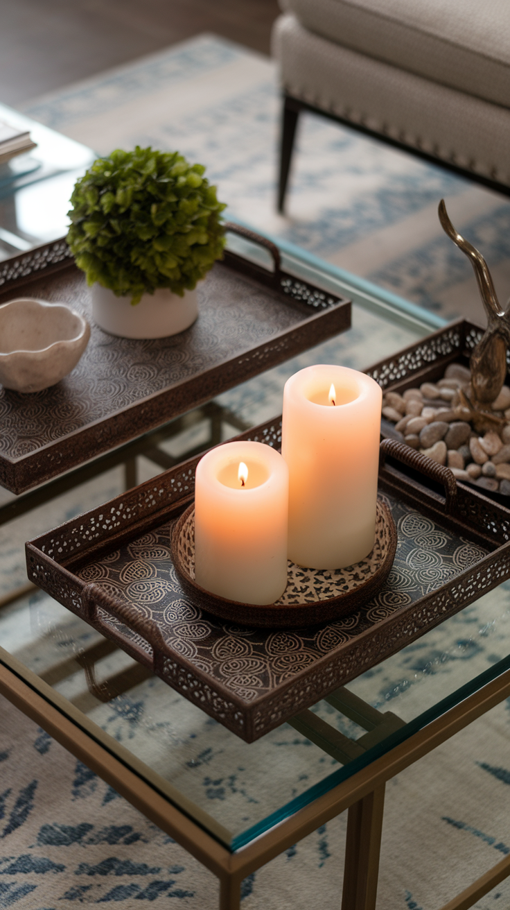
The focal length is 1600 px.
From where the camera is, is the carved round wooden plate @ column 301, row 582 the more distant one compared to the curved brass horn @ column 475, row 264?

no

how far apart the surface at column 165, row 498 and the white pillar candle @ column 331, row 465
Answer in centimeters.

around 21 cm

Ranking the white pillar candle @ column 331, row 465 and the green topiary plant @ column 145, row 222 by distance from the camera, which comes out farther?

the green topiary plant

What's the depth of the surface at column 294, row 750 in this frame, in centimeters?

around 122 cm

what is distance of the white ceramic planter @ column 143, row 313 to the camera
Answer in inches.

around 62 in

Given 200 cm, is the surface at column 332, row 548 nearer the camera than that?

yes

